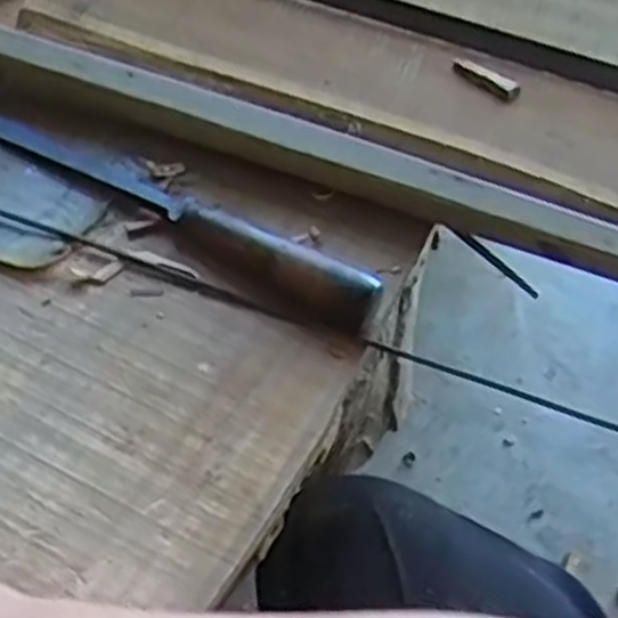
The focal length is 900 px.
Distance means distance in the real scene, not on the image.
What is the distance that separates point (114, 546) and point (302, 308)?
0.561ft

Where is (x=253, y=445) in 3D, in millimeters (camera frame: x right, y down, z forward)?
(-30, 74, 487)

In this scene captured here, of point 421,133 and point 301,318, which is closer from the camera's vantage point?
point 301,318

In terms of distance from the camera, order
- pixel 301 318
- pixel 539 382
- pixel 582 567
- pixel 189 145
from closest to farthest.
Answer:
1. pixel 301 318
2. pixel 189 145
3. pixel 582 567
4. pixel 539 382

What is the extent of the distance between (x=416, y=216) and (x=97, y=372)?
22.3cm

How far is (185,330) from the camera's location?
525 mm

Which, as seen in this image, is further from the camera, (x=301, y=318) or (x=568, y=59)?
(x=568, y=59)

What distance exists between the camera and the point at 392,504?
0.55 metres

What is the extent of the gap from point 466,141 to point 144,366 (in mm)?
259

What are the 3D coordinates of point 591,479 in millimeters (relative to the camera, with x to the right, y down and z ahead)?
(262, 158, 837)

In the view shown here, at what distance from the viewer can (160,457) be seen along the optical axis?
476 millimetres

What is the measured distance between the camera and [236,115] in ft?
1.90

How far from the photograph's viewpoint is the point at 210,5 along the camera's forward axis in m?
0.64

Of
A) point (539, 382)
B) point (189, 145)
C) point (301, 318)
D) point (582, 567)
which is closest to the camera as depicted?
point (301, 318)

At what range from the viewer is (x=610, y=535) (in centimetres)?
80.7

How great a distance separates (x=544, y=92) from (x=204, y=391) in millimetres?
320

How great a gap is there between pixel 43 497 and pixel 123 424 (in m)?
0.06

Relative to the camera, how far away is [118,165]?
585mm

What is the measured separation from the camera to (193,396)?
1.640ft

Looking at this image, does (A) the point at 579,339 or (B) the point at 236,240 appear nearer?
(B) the point at 236,240

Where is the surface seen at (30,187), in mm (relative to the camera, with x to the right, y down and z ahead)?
(-177, -77, 570)

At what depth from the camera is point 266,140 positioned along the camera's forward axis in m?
0.57

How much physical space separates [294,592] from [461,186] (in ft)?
0.88
